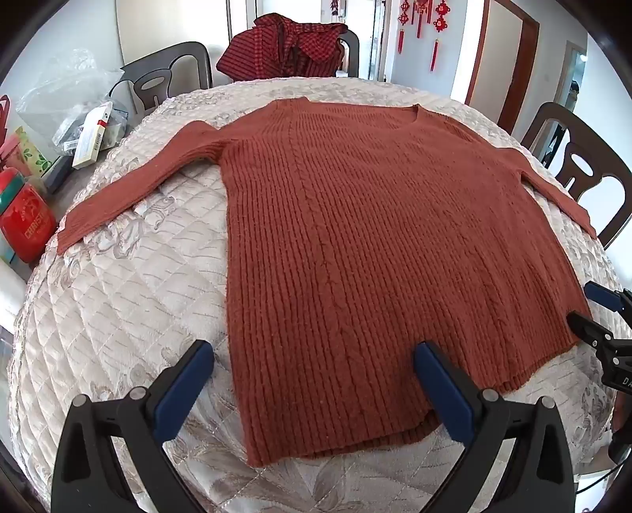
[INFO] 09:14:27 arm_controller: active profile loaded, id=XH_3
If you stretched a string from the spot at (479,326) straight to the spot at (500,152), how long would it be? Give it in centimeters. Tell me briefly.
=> About 20.9 cm, straight-line.
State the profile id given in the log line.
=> The profile id in the log line is XH_3.
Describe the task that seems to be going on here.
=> The robot seems to be getting ready to fold a sweater laid out on a table.
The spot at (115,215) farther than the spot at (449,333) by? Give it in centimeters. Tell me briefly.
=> Around 4.8 cm, I think.
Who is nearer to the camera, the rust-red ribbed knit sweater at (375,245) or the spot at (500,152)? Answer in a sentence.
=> It's the rust-red ribbed knit sweater at (375,245).
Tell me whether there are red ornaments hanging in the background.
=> Yes, red ornaments with tassels are hanging in the background.
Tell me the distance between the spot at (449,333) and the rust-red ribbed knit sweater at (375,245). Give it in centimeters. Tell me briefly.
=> Somewhere around 5.3 cm.
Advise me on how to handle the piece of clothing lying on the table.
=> Grip the knit gently by a doubled edge and move it slowly so the fabric doesn't snag or stretch.
